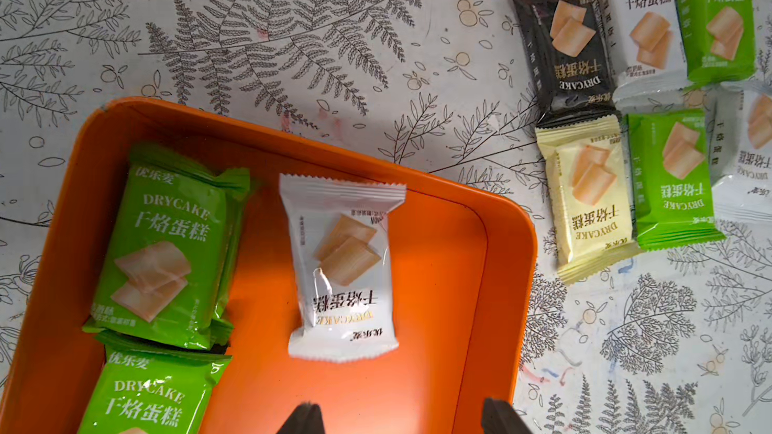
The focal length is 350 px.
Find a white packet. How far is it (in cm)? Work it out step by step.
Pixel: (336, 211)
Endpoints: (333, 361), (343, 181)
Span in pixels = √((343 - 333)² + (361 - 181)²) = 180 px
Physical span ≈ 8.5 cm
Distance from the camera = focal length × physical span / span in pixels = 350 × 8.5 / 180 = 16.5 cm
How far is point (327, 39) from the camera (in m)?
0.20
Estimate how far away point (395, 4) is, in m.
0.21
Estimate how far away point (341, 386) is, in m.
0.19
